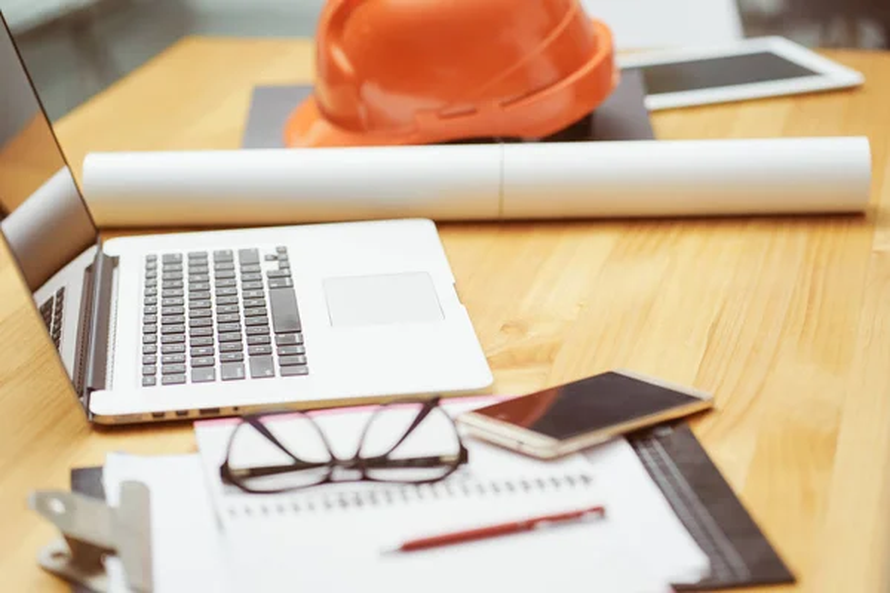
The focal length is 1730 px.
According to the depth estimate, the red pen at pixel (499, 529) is 970 mm from the camera.
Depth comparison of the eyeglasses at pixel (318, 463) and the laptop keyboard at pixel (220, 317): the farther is the laptop keyboard.
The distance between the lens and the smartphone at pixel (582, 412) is 1063 mm.
